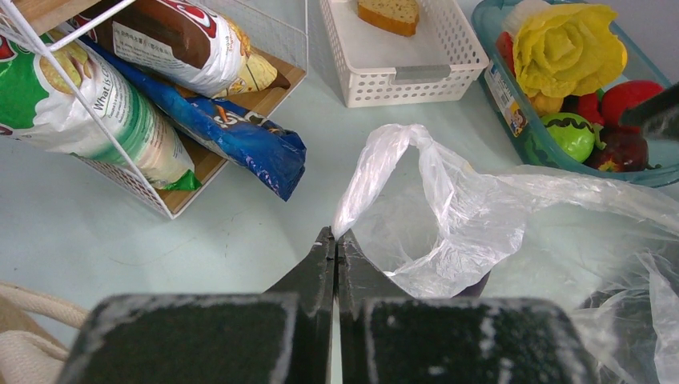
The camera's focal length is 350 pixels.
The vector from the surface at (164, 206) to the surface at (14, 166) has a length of twenty-two centimetres.
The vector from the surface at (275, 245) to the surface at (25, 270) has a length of twenty-seven centimetres.
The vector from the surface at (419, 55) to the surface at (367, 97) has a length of seventeen centimetres.
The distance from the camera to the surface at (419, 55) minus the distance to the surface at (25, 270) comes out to twenty-three centimetres.
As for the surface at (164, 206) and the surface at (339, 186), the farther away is the surface at (339, 186).
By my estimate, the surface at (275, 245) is forty-one centimetres from the camera.
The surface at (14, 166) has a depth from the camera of forty-three centimetres.
